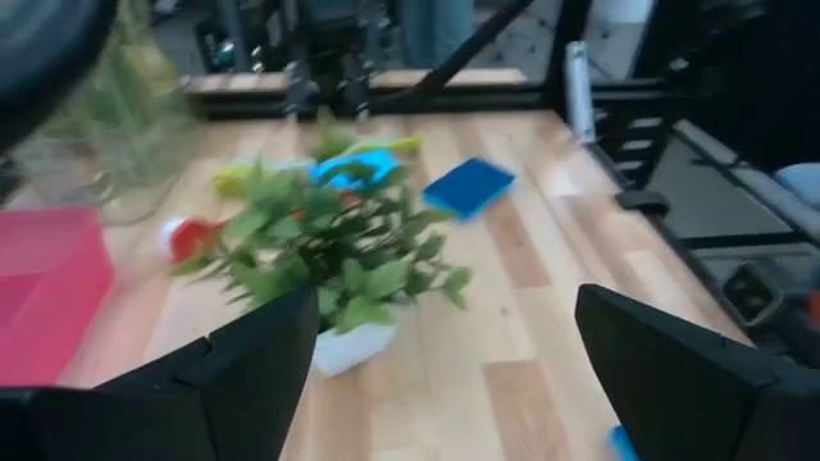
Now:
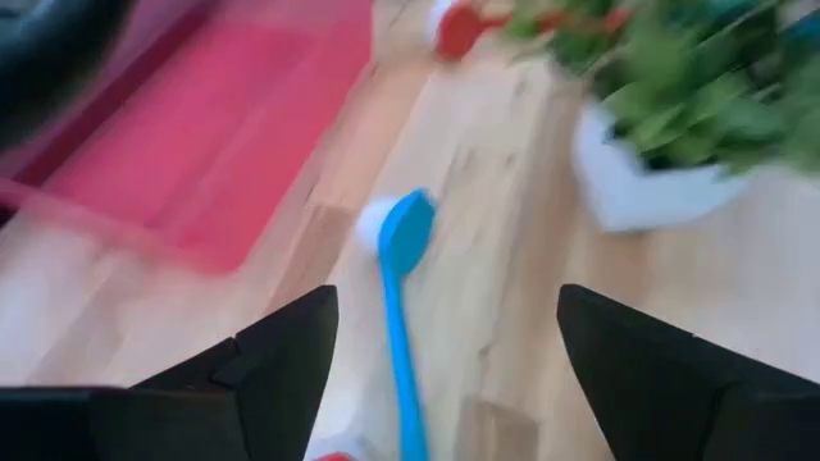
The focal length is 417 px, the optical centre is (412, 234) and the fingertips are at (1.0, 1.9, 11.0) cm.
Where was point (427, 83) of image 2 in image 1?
[167, 294]
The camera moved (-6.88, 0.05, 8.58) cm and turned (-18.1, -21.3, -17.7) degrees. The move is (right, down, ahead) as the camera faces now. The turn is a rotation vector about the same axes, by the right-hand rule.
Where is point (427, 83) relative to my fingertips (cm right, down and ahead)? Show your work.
Same point in image 1: (167, 294)
Lens distortion: small
With the camera's turn undone = (167, 294) rotated by (18.1, 21.3, 17.7) degrees = (354, 115)
Shift in x = 354 - 427 = -73 px
Pixels from centre = 354 - 412 = -58 px
Depth = (focal length × move right - pixels from centre × move ahead) / shift = (417 × (-6.88) - (-58) × 8.58) / (-73) = (-2868.96 - (-497.64)) / (-73) = -2371.32 / (-73) = 32.5 cm
Right of the camera = (x - centre x) × depth / focal length = (427 - 412) × 32.5 / 417 = 1.2 cm
Down from the camera = (y - centre y) × depth / focal length = (83 - 234) × 32.5 / 417 = -11.8 cm
From the fingertips = (right, down, depth) - fingertips = (1.2, -11.8, 32.5) - (1.0, 1.9, 11.0) = (0.2, -13.7, 21.5) cm
Is that point where the fingertips would close? no
